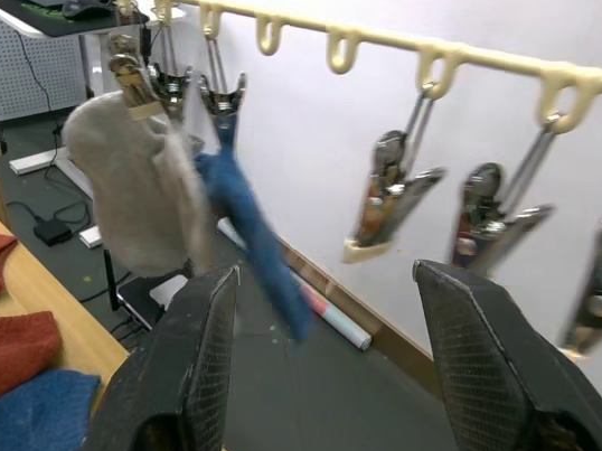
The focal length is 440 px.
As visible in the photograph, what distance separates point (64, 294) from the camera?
37.2 centimetres

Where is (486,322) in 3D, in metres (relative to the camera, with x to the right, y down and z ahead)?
(0.030, 0.016, 0.072)

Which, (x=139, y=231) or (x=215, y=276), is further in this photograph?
(x=139, y=231)

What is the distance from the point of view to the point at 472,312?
7.5 centimetres

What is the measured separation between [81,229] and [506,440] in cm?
145.2

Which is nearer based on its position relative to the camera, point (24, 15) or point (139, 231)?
point (139, 231)

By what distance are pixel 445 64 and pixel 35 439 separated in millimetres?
316

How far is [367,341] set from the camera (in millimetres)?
1256

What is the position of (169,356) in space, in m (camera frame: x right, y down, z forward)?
(-0.020, 0.020, 0.066)

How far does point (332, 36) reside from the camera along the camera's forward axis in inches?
7.07

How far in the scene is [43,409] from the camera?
0.939 ft

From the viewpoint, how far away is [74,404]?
0.293m

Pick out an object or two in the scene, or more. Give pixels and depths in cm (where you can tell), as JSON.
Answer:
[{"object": "bench", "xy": [44, 293], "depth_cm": 37.0}, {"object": "blue sock", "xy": [255, 237]}, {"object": "clip hanger", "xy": [381, 44]}, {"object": "light grey sock", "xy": [140, 193], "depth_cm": 33.9}]

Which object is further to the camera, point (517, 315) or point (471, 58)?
point (471, 58)

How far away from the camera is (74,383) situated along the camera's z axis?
0.305 m

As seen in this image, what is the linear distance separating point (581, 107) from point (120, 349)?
1.104 ft

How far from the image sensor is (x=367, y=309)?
1.262 m

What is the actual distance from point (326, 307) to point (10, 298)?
101.9 centimetres
